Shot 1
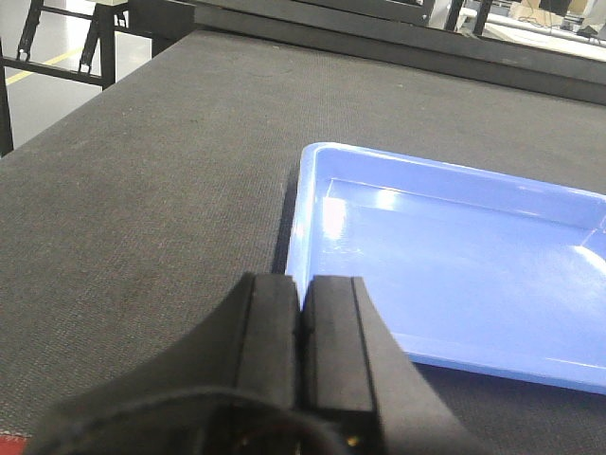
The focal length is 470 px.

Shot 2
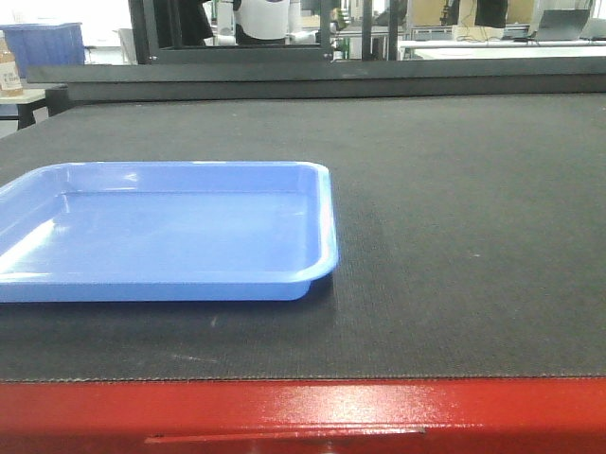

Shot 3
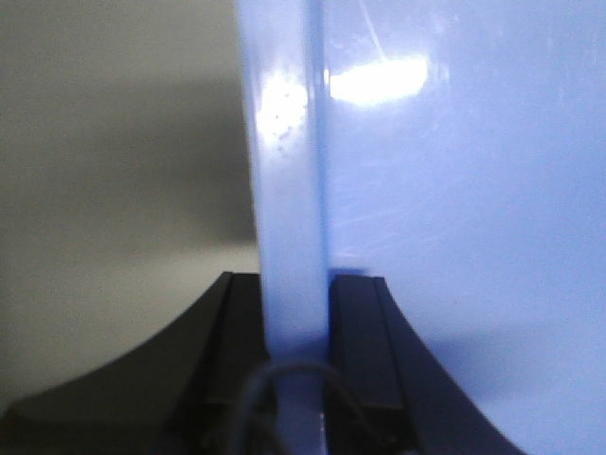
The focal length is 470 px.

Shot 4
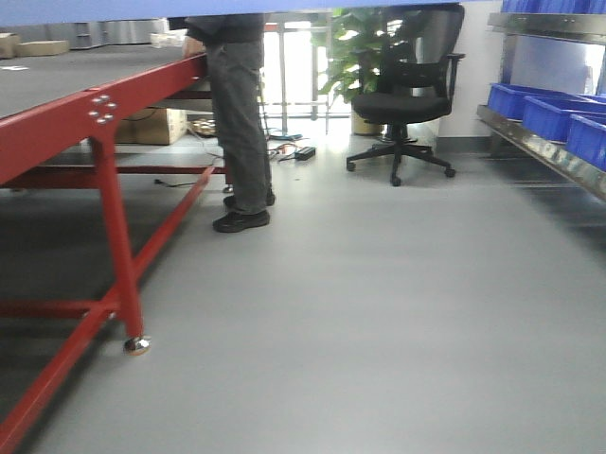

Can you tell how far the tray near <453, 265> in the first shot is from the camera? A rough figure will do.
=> Around 15in.
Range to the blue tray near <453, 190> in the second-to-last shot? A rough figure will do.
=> Around 5in.
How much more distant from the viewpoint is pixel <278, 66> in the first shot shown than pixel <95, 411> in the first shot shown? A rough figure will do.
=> Around 31in.
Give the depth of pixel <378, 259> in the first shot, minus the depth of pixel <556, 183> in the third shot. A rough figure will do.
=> 9in.
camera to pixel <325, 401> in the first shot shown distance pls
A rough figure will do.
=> Around 3in.
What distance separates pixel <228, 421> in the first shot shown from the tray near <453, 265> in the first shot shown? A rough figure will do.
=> Around 13in.
